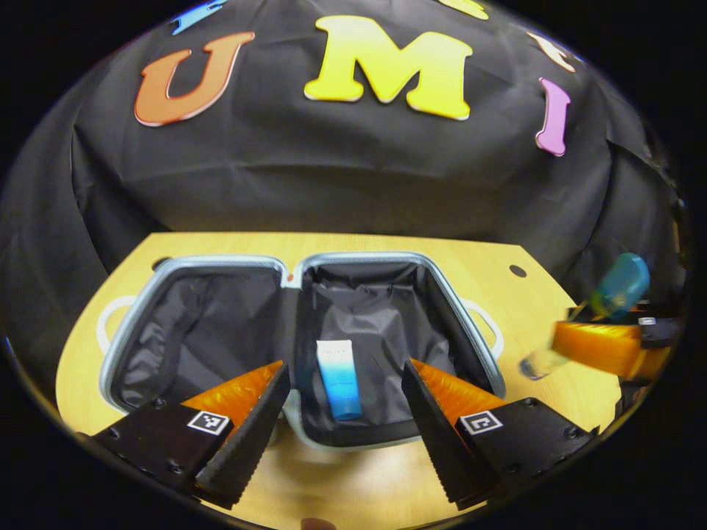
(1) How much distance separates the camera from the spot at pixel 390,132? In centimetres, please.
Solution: 38.2 cm
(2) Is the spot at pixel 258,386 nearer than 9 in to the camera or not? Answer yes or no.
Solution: yes
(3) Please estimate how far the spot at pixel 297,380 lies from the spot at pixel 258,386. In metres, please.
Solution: 0.106 m
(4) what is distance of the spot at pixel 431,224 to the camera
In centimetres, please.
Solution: 54.1 cm
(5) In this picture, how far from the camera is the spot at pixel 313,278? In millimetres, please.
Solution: 365 mm
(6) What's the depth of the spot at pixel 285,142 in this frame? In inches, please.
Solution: 15.0 in
